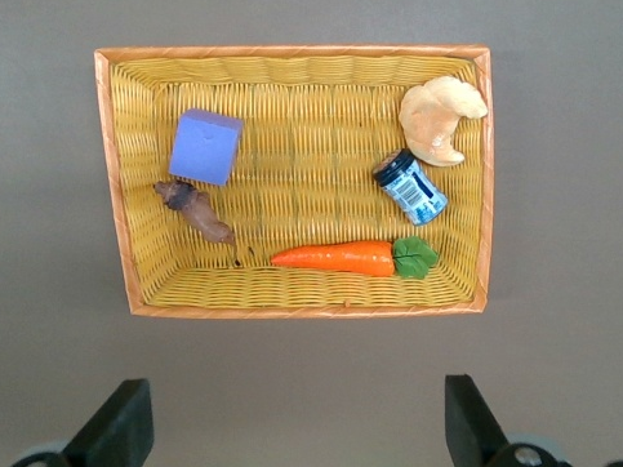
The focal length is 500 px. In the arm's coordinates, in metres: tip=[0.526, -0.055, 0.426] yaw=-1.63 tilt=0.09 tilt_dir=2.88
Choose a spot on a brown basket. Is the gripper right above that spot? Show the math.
Brown basket: pixel (317, 106)
Going straight down, the gripper lands at: (326, 181)
Offset right in the picture ≈ -0.008 m
Offset up in the picture ≈ 0.085 m
Picture right, in the arm's axes = (cos(yaw), sin(yaw)) = (cos(-1.63), sin(-1.63)) = (-0.059, -0.998)
Picture up, in the arm's axes = (-sin(yaw), cos(yaw)) = (0.998, -0.059)
Move = offset right × picture right + offset up × picture up = -0.008 × (-0.059, -0.998) + 0.085 × (0.998, -0.059) = (0.085, 0.003) m
Goal = tip + move = (0.526, -0.055) + (0.085, 0.003) = (0.611, -0.052) m
Distance to move = √(0.085² + 0.003²) = 0.085 m
Lined up (within 0.02 m)? 0.085 ≥ 0.02, so no
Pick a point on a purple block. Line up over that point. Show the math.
Purple block: pixel (205, 147)
Going straight down, the gripper lands at: (326, 181)
Offset right in the picture ≈ -0.119 m
Offset up in the picture ≈ 0.046 m
Picture right, in the arm's axes = (cos(yaw), sin(yaw)) = (cos(-1.63), sin(-1.63)) = (-0.059, -0.998)
Picture up, in the arm's axes = (-sin(yaw), cos(yaw)) = (0.998, -0.059)
Move = offset right × picture right + offset up × picture up = -0.119 × (-0.059, -0.998) + 0.046 × (0.998, -0.059) = (0.053, 0.116) m
Goal = tip + move = (0.526, -0.055) + (0.053, 0.116) = (0.579, 0.061) m
Distance to move = √(0.053² + 0.116²) = 0.128 m
Already lined up (within 0.02 m)? 0.128 ≥ 0.02, so no
